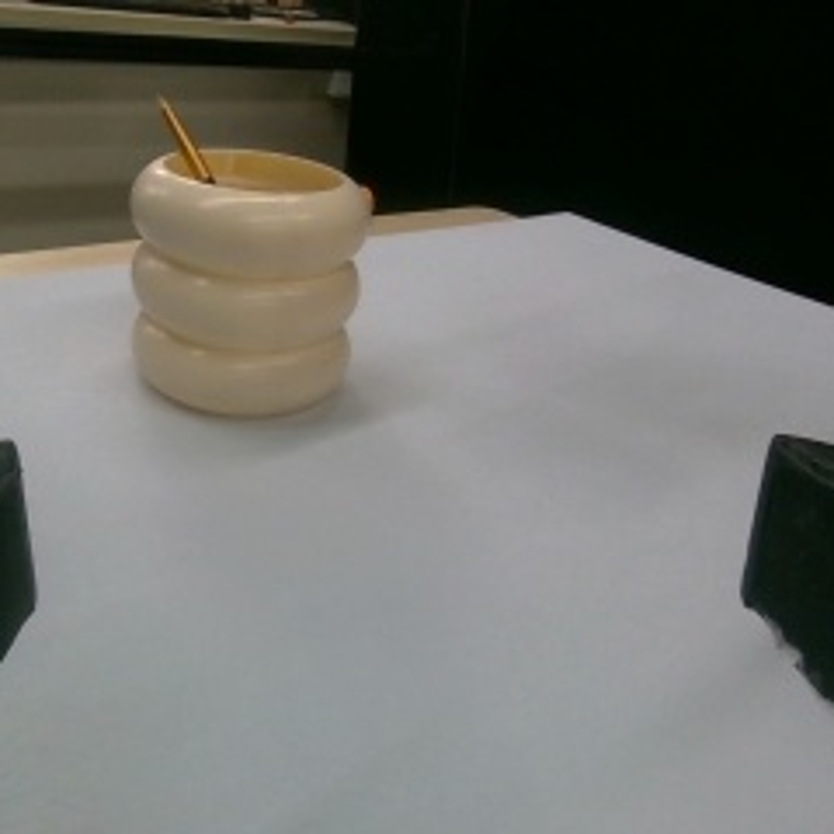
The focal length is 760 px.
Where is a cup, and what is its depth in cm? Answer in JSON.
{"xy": [255, 234], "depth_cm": 28.8}
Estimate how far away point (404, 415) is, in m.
0.354
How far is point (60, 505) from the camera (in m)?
0.270
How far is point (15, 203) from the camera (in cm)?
149.3
